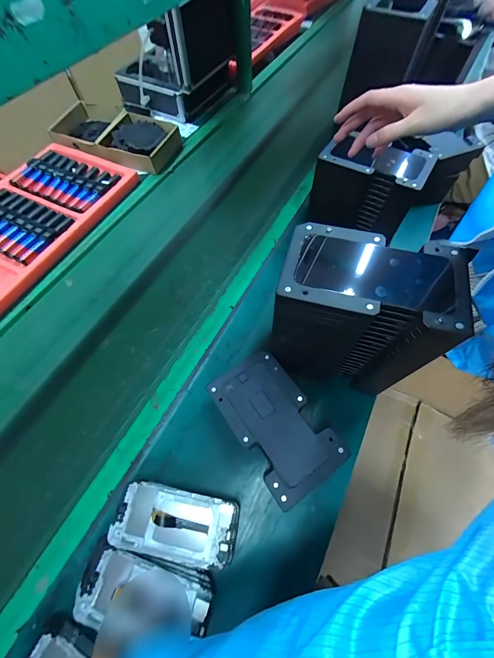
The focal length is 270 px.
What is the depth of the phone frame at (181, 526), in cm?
36.0
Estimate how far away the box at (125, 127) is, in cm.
78.1
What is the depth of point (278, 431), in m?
0.371
